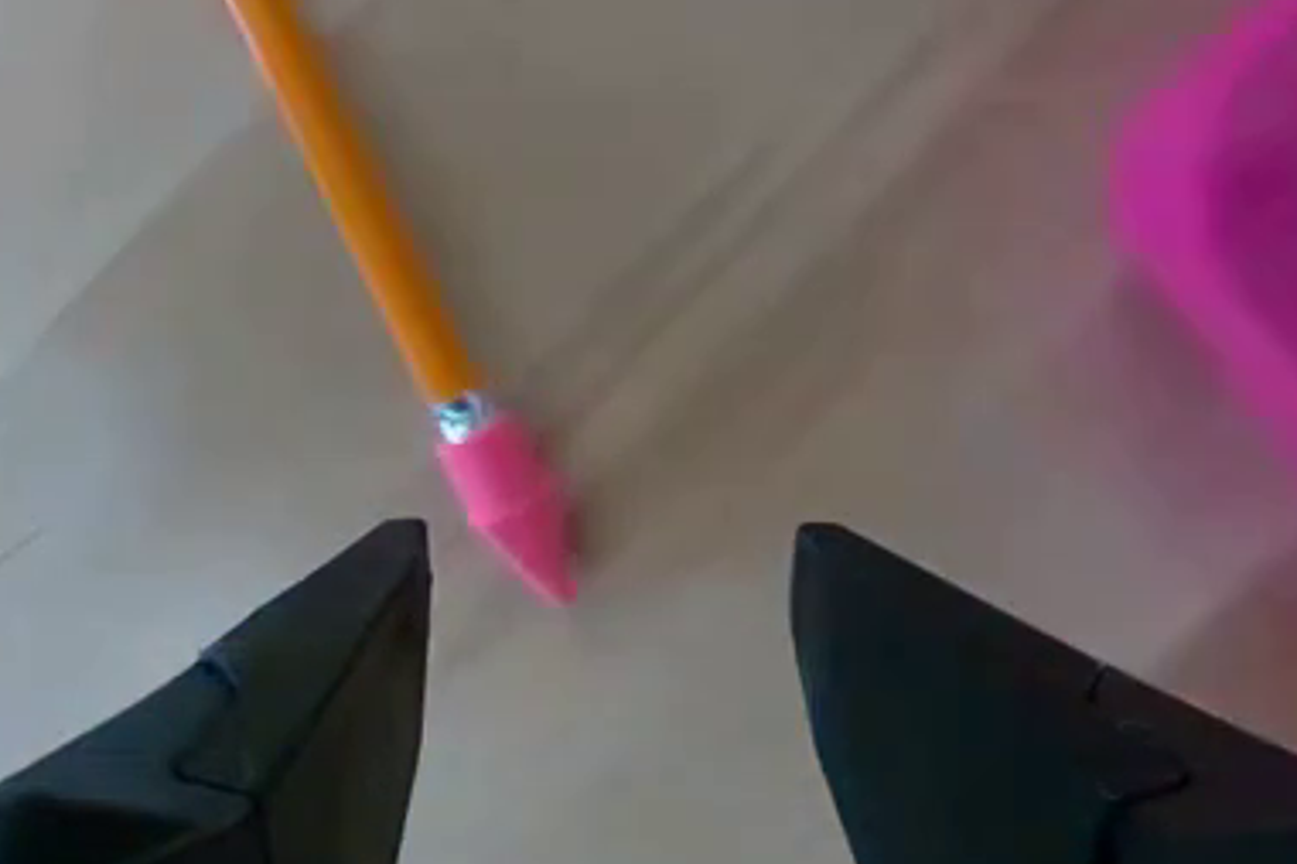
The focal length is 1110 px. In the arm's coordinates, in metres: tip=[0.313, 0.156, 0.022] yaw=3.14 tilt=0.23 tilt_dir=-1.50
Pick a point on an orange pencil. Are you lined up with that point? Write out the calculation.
Orange pencil: at (489, 455)
Spot straight below the gripper: (613, 495)
Offset right in the picture ≈ -0.016 m
Offset up in the picture ≈ 0.006 m
Picture right, in the arm's axes = (cos(yaw), sin(yaw)) = (cos(3.14), sin(3.14)) = (-1.000, 0.002)
Picture up, in the arm's axes = (-sin(yaw), cos(yaw)) = (-0.002, -1.000)
Move = offset right · picture right + offset up · picture up = -0.016 · (-1.000, 0.002) + 0.006 · (-0.002, -1.000) = (0.016, -0.006) m
New position = tip + move = (0.313, 0.156) + (0.016, -0.006) = (0.329, 0.150) m
Length of the move = √(0.016² + (-0.006)²) = 0.017 m
Lined up (within 0.02 m)? 0.017 < 0.02, so yes
